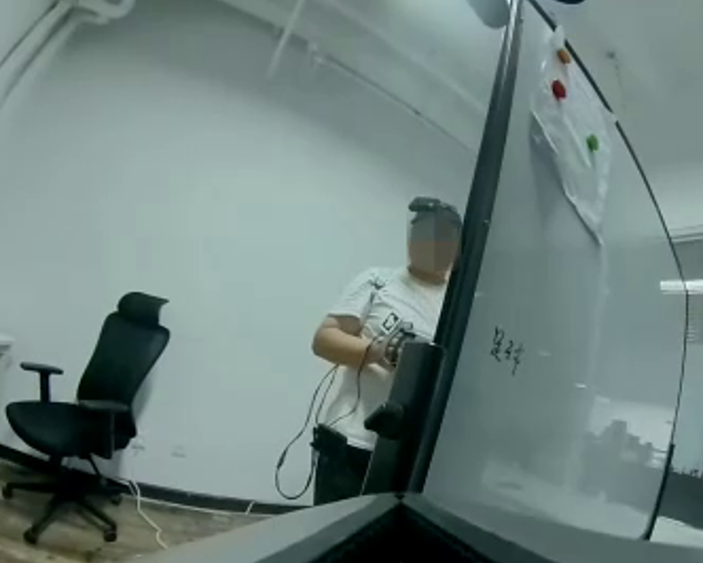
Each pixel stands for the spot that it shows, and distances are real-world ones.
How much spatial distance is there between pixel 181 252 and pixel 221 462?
1.322m

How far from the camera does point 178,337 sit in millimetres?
1816

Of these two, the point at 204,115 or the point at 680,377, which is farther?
the point at 204,115

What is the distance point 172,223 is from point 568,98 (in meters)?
2.052

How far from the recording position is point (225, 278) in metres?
1.983

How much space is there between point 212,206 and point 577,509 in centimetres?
222.7

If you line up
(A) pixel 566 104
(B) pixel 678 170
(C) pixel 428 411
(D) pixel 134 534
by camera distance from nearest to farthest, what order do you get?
(C) pixel 428 411
(A) pixel 566 104
(D) pixel 134 534
(B) pixel 678 170

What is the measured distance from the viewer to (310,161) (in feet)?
7.650

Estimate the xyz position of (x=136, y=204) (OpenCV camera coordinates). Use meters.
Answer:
(-1.291, -0.494, 1.800)

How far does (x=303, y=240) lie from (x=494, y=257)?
2.051 m

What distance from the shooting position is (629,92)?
1.801m

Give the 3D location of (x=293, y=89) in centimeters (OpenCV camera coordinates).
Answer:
(-46.7, -146.5, 234.0)

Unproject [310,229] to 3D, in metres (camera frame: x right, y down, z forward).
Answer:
(-0.290, -0.364, 2.264)

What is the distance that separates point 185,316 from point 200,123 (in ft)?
4.116

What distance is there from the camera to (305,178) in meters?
2.299

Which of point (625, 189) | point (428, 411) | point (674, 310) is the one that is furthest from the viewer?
point (674, 310)

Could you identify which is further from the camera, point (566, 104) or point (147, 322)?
point (147, 322)

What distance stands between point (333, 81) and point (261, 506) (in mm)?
3252

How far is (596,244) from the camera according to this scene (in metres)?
0.360

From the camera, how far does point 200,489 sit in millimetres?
1698

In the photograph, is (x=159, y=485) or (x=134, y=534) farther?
(x=159, y=485)

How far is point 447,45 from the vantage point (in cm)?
219.3

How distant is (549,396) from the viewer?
279 millimetres
